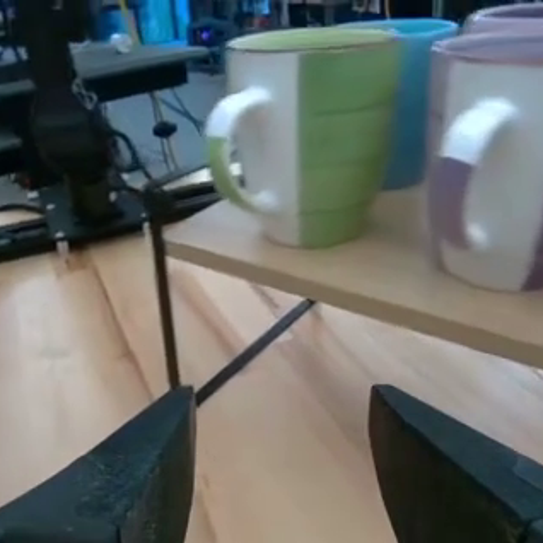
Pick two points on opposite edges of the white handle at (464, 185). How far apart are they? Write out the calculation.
Actual size ≈ 5.7 cm
Opposite edges: (452, 243), (483, 100)
Size in the image = sqrt((483 - 452)^2 + (243 - 100)^2) = 146 px
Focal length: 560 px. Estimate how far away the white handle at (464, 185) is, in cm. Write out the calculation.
Depth = focal length * actual size / size in the image = 560 * 5.7 / 146 = 21.9 cm
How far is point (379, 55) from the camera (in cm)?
26.1
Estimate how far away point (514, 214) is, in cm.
22.7
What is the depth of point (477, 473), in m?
0.07
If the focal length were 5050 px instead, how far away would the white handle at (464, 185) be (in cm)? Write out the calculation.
Depth = focal length * actual size / size in the image = 5050 * 5.7 / 146 = 197.2 cm
